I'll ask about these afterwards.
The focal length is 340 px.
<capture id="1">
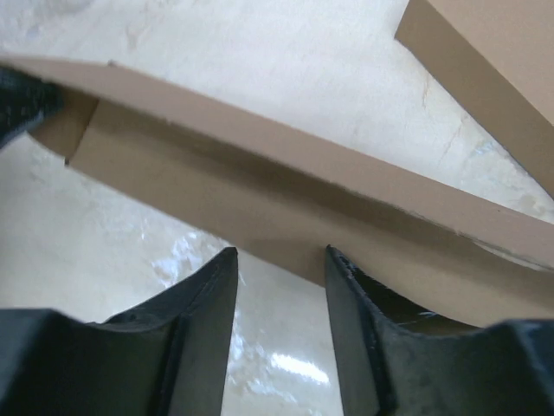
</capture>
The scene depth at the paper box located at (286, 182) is 151 millimetres.
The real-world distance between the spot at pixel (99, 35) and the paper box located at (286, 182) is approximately 383 millimetres.
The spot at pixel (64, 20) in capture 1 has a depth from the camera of 407 millimetres.
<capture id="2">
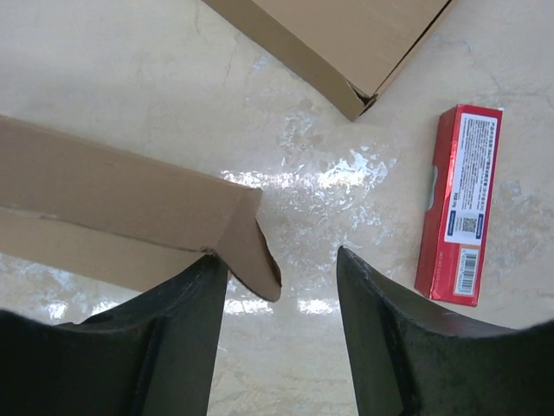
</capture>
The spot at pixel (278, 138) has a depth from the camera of 349 millimetres.
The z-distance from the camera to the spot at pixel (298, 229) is 352 millimetres.
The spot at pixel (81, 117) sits 340 millimetres from the camera.
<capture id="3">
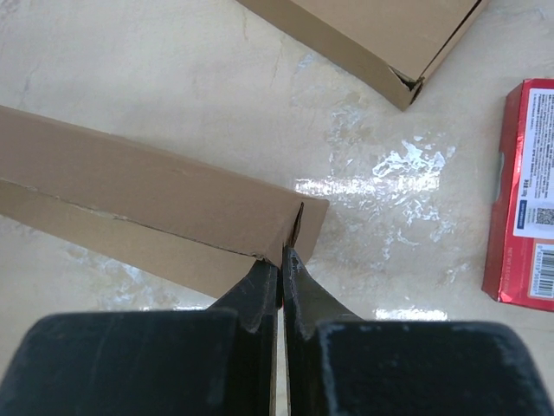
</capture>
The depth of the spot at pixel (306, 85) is 350 millimetres.
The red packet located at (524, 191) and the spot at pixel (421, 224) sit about 88 millimetres from each other.
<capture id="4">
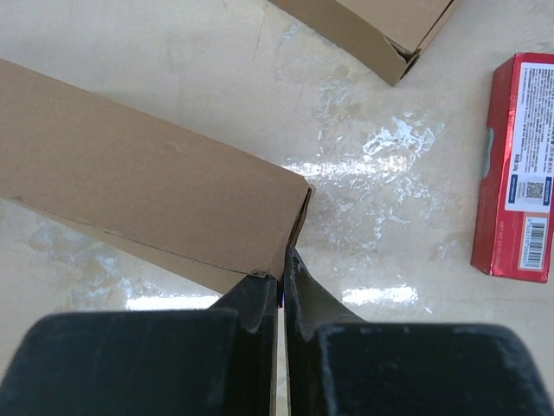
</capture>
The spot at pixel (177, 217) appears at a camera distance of 130 millimetres.
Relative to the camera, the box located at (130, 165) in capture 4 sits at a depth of 139 millimetres.
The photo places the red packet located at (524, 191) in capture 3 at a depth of 274 millimetres.
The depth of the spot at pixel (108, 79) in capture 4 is 343 millimetres.
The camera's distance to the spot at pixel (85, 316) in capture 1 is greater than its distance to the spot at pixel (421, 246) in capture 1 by 218 millimetres.
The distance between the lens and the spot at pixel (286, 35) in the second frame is 294 millimetres.
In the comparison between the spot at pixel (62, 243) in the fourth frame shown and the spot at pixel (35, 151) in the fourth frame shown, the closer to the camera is the spot at pixel (35, 151) in the fourth frame shown.
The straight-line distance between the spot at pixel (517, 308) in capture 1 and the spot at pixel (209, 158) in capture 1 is 143 millimetres.
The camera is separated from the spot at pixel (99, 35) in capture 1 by 398 millimetres.
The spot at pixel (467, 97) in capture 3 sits 321 millimetres from the camera.
